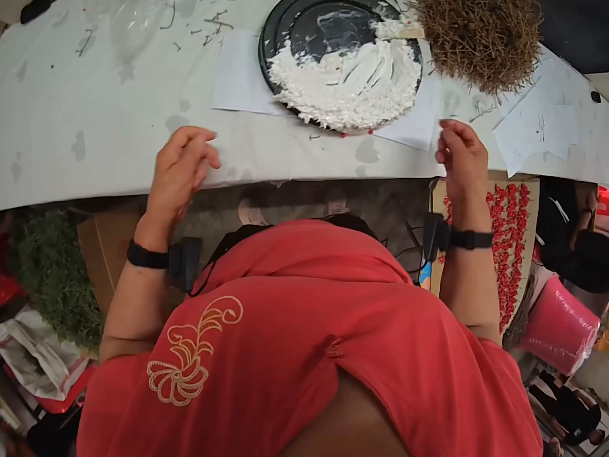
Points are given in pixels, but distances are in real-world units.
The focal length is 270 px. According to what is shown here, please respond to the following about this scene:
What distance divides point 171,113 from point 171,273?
0.261 metres

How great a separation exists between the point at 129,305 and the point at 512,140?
0.845 metres

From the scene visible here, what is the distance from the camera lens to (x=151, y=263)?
0.945 feet

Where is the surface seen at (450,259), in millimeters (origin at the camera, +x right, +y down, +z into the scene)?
(208, 45, 344)

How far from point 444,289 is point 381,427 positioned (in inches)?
10.73

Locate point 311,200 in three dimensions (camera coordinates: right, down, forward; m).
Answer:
(0.032, -0.124, 1.185)

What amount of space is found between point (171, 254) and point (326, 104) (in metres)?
0.300

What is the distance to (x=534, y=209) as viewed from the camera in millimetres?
808

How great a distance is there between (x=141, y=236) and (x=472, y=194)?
0.424 m

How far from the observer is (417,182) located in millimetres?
1242

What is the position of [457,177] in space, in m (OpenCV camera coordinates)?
(0.210, -0.068, 0.322)

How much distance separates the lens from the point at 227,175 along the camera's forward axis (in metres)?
0.423

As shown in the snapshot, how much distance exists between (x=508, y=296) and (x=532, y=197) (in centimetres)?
43.8

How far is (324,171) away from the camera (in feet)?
1.469

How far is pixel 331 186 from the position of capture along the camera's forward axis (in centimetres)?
117.6

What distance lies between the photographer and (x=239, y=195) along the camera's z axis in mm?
1201

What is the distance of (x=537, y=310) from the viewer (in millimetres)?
1634

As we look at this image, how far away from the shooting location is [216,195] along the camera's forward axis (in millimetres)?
1168
